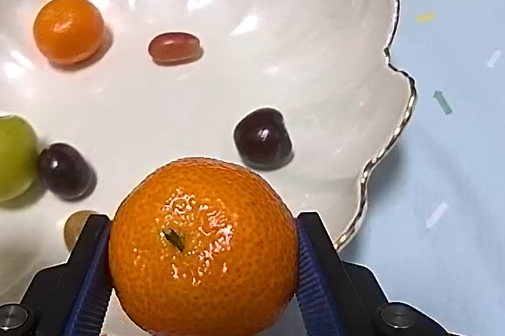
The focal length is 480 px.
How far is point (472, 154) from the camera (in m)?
0.219
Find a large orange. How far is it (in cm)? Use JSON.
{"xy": [214, 292], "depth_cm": 9.2}
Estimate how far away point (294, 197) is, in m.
0.213
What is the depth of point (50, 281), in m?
0.090
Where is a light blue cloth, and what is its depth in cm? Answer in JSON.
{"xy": [489, 222], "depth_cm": 19.5}
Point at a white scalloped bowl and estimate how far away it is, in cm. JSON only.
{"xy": [292, 33], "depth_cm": 26.5}
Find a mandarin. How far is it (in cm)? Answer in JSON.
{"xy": [67, 30], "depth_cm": 28.1}
